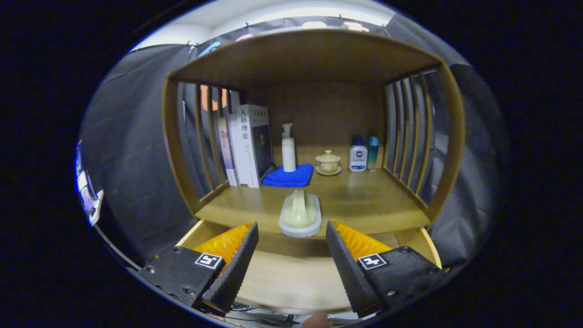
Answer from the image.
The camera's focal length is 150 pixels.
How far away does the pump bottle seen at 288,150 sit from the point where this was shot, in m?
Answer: Approximately 0.489 metres
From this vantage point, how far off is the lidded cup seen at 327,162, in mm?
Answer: Approximately 445 millimetres
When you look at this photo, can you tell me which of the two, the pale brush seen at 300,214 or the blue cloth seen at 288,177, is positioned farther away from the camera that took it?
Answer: The blue cloth
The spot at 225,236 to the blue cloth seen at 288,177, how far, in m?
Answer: Approximately 0.334 metres
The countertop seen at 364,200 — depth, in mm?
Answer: Approximately 308 millimetres
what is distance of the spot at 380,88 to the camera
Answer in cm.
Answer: Approximately 38.2 centimetres
